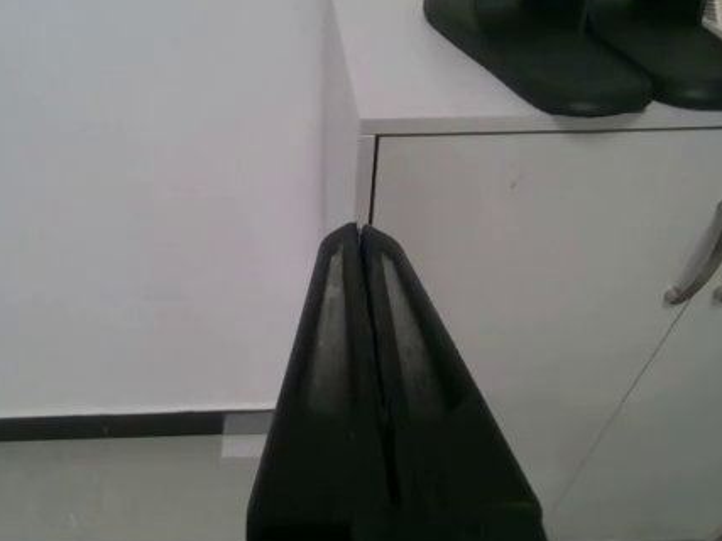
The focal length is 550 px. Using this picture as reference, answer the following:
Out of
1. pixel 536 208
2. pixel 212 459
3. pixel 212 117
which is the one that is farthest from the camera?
pixel 212 459

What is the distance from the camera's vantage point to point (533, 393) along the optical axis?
0.479m

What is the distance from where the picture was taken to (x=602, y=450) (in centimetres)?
56.6

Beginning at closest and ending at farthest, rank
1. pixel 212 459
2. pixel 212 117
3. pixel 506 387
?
pixel 506 387 → pixel 212 117 → pixel 212 459

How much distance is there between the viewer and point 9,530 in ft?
2.585

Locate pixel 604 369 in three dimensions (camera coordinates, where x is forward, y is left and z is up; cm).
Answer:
(46.7, -19.6, -8.0)

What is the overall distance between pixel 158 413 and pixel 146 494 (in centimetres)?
12.6

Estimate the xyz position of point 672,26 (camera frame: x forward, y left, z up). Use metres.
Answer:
(0.365, -0.196, 0.155)

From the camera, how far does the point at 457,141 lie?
30.0cm

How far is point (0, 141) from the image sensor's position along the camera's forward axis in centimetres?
54.5

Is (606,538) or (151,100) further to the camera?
(606,538)

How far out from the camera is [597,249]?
0.372 metres

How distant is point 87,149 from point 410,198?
1.351ft

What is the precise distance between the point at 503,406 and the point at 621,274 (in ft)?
0.523

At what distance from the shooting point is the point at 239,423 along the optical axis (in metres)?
0.910

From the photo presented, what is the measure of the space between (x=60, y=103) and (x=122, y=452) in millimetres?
591

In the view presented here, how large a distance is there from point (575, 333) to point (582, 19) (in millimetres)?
219

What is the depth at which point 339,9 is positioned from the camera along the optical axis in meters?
0.409

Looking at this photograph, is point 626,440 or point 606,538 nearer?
point 626,440

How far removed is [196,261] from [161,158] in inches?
5.73

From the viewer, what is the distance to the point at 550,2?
368mm

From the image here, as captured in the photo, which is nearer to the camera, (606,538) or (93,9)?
(93,9)

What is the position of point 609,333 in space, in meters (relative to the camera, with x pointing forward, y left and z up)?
(0.435, -0.186, -0.048)
